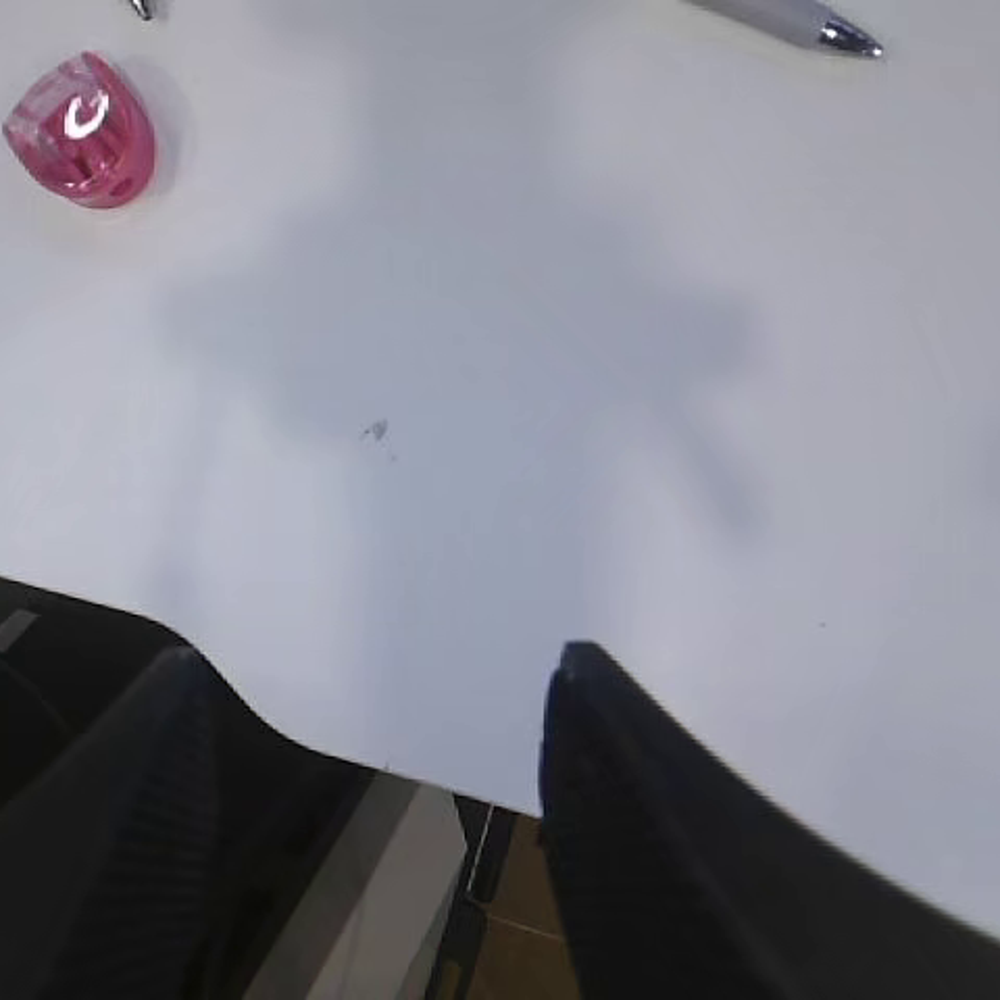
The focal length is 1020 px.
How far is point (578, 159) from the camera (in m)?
0.289
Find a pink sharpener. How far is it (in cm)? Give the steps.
Pixel: (80, 130)
Edges: (40, 184), (131, 93)
Apparent size = √((131 − 40)² + (184 − 93)²) = 129 px
Real size ≈ 3.7 cm
Distance = focal length × real size / apparent size = 1020 × 3.7 / 129 = 29.3 cm
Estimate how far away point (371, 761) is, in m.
0.302
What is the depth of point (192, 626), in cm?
31.2
